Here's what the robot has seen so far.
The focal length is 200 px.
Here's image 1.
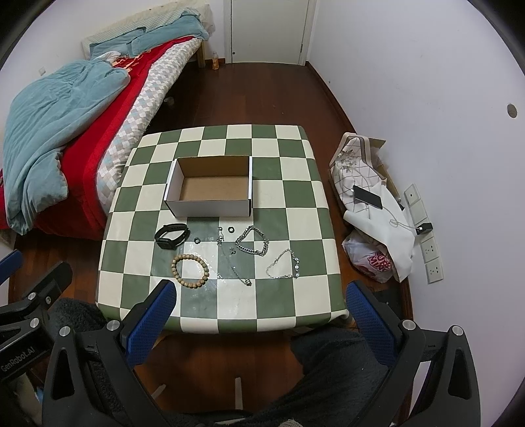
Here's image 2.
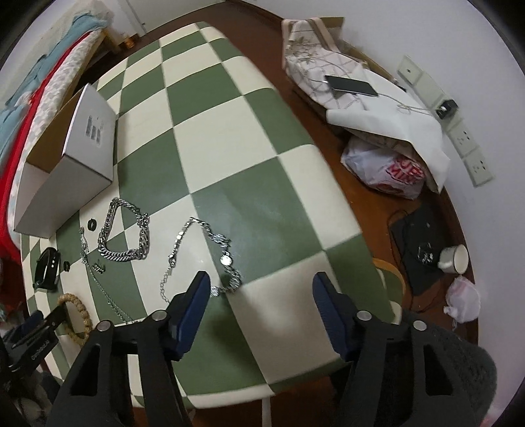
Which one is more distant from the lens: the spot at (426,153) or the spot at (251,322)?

the spot at (426,153)

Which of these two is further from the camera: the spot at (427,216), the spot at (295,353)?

the spot at (427,216)

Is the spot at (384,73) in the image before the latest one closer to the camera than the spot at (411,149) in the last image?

no

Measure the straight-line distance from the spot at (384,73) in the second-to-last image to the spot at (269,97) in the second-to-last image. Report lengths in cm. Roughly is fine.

96cm

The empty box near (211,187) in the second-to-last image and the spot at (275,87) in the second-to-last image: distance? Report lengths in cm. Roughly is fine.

157cm

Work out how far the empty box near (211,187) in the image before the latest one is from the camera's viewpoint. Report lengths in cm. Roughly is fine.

48cm

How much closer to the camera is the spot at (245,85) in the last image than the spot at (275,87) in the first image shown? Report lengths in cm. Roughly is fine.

136cm

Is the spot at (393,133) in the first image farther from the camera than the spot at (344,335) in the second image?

yes

